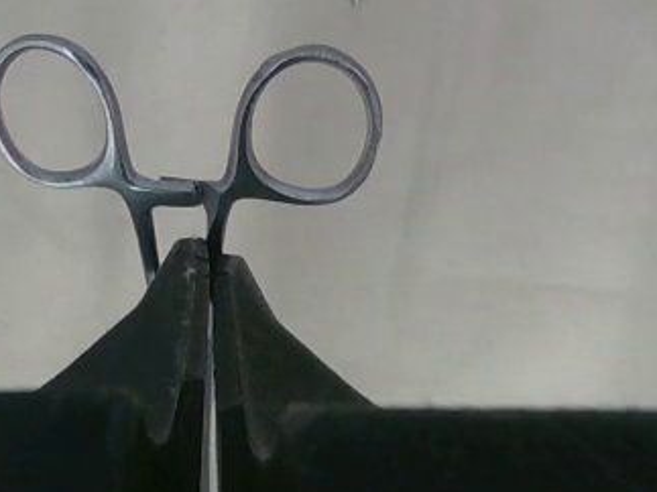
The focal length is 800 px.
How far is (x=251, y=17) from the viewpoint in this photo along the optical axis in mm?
272

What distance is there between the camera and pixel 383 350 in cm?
31.0

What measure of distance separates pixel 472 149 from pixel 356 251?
5.6 cm

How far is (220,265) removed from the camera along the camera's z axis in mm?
132

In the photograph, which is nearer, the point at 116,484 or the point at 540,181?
the point at 116,484

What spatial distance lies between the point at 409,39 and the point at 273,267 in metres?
0.095

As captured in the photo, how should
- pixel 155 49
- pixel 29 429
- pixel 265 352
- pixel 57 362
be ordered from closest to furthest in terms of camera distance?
pixel 29 429, pixel 265 352, pixel 155 49, pixel 57 362

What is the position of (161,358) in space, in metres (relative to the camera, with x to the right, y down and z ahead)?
(-0.019, 0.013, 0.091)

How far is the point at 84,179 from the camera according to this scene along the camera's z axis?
167 mm

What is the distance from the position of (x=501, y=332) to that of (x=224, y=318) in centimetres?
22.2

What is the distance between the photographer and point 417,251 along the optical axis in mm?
301

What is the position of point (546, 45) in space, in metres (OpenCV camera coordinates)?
(0.076, -0.071, 0.288)

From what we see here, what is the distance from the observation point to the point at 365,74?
27.7cm

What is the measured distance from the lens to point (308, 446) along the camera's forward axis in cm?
3.6

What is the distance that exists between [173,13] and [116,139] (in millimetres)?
122

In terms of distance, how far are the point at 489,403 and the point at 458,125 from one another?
0.354 feet

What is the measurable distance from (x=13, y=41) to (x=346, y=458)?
26.3 centimetres

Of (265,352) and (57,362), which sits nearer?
(265,352)

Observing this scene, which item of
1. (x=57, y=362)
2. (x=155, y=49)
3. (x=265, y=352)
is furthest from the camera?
(x=57, y=362)

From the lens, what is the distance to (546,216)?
30.4 cm

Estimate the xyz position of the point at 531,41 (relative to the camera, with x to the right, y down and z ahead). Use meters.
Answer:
(0.071, -0.073, 0.287)

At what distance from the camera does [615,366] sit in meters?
0.323
